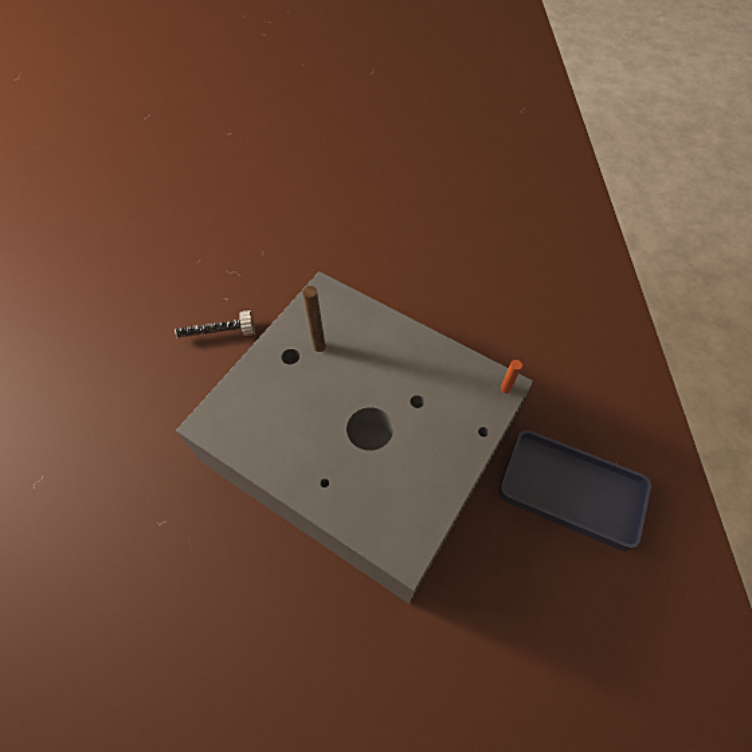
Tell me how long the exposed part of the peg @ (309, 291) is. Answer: 6 centimeters
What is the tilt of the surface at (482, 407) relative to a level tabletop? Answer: 0 degrees
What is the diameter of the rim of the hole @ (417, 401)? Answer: 1 centimeter
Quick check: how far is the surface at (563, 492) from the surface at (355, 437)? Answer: 14 centimeters
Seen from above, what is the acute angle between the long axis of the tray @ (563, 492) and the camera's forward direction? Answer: 65 degrees
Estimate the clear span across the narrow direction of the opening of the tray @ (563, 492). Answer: 5 centimeters
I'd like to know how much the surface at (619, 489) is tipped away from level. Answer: 0 degrees
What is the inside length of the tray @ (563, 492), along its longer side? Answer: 8 centimeters
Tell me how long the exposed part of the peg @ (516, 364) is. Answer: 3 centimeters
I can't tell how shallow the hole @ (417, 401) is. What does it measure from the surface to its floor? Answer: 1 centimeter
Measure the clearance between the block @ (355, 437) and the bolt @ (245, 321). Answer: 3 centimeters
